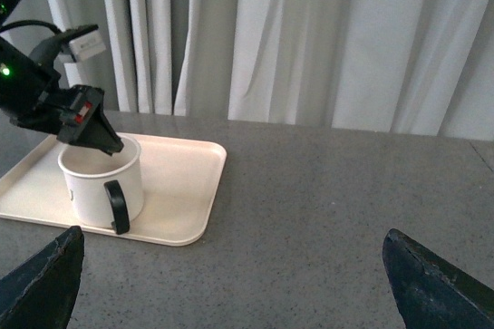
1. At what distance from the camera does the mug @ <104, 182> appear?
1) 117 centimeters
2) 68 centimeters
3) 23 centimeters
4) 40 centimeters
4
2. Operator check: the mug @ <104, 182> left or right of TCP?
1) right
2) left
2
